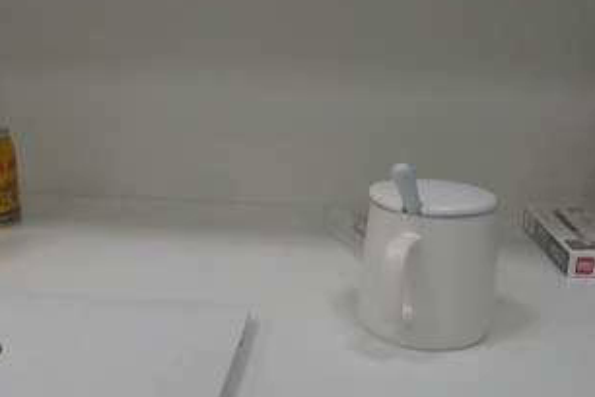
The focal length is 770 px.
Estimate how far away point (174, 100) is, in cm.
80.8
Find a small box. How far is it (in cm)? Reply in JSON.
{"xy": [574, 238], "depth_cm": 65.5}
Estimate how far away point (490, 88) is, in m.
0.76
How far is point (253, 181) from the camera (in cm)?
82.6
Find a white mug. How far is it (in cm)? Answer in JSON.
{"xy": [430, 238], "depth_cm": 47.4}
